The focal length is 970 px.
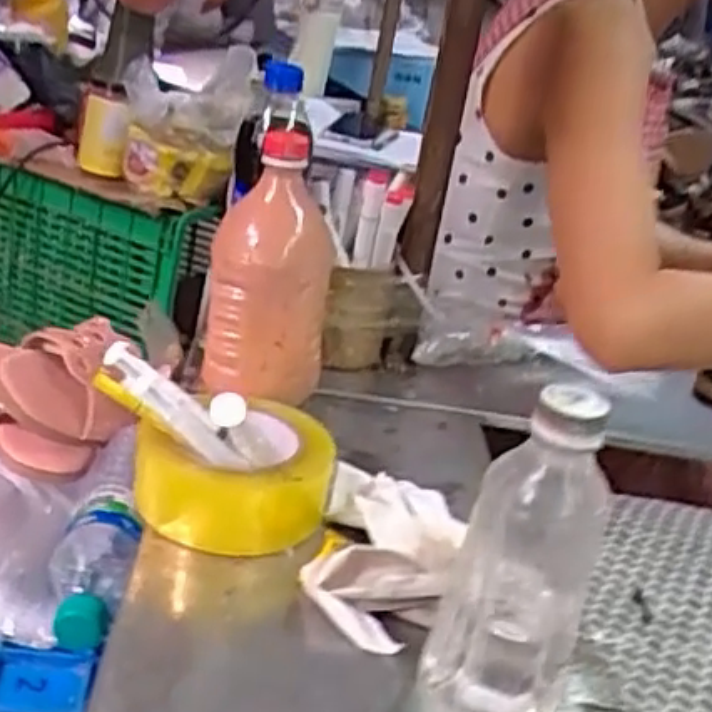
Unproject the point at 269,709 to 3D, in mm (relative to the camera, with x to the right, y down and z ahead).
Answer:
(-43, 178, 475)

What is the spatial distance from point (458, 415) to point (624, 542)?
0.526 feet

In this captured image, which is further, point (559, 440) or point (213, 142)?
point (213, 142)

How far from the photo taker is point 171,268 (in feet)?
4.917

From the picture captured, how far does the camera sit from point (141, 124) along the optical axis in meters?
1.514

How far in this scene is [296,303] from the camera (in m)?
0.689

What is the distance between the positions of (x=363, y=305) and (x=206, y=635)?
36.3cm

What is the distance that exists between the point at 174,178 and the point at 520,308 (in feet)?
2.217

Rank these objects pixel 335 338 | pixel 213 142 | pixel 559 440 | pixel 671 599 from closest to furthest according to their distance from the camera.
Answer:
1. pixel 559 440
2. pixel 671 599
3. pixel 335 338
4. pixel 213 142

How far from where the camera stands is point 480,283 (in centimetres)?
102.2

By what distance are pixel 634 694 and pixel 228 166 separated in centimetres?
106.1

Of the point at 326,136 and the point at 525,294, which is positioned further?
the point at 326,136

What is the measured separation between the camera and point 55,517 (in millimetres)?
707

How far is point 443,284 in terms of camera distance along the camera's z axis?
104.2cm

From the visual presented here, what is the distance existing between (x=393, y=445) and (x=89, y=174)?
1.000 meters

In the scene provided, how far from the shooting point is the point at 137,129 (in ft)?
4.976

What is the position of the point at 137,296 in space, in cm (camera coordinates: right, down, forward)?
(-35.9, -9.8, 158.7)

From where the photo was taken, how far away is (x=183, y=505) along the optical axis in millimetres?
571

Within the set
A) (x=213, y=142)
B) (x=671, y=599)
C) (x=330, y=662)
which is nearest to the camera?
(x=330, y=662)

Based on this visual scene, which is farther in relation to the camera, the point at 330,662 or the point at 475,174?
the point at 475,174

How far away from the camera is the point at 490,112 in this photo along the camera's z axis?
0.940 metres

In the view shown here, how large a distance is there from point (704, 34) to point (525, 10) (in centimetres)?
193.4

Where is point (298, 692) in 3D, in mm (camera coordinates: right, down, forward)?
(-29, 173, 487)
